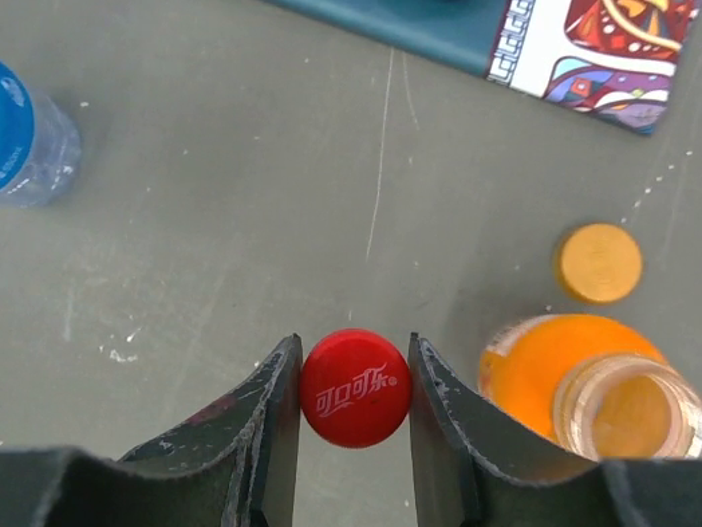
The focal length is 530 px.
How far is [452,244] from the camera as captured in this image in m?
0.265

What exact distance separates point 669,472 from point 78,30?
0.343 m

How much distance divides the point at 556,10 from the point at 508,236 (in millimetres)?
120

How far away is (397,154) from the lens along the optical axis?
10.73 inches

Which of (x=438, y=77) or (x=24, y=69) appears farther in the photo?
(x=24, y=69)

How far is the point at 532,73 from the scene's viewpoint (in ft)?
0.855

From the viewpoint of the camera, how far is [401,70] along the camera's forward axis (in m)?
0.277

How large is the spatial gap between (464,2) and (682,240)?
0.164 meters

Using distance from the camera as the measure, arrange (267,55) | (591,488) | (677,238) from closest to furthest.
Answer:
(591,488), (677,238), (267,55)

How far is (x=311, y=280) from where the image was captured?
270 mm

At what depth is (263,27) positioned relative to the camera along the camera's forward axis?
28.6 centimetres

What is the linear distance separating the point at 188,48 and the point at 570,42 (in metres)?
0.200

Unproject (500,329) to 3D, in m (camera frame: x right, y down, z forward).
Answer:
(0.075, 0.033, 0.259)

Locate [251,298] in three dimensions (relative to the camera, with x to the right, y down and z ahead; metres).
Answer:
(-0.051, 0.018, 0.272)

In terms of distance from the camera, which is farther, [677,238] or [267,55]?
[267,55]

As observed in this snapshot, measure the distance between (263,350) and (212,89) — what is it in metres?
0.141

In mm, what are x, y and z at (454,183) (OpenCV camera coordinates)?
(53, -41, 268)

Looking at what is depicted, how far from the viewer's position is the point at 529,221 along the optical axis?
0.263m

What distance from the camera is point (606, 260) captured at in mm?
248

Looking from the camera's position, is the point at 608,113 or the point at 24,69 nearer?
the point at 608,113

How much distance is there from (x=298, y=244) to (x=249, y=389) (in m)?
0.172

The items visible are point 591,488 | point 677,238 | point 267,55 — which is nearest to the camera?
point 591,488

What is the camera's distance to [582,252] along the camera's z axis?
24.9 cm
